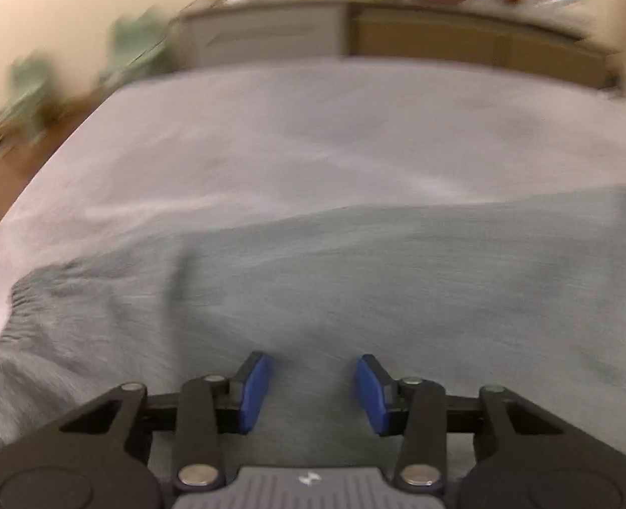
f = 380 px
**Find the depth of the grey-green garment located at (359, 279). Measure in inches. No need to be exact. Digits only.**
7

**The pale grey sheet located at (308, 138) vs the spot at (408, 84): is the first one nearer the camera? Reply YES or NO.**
YES.

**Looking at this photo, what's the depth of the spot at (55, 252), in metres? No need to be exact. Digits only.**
0.26

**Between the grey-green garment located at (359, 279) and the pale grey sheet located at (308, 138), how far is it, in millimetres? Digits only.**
217

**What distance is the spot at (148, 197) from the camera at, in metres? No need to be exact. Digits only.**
0.30

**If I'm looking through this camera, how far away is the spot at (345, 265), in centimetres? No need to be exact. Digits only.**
18

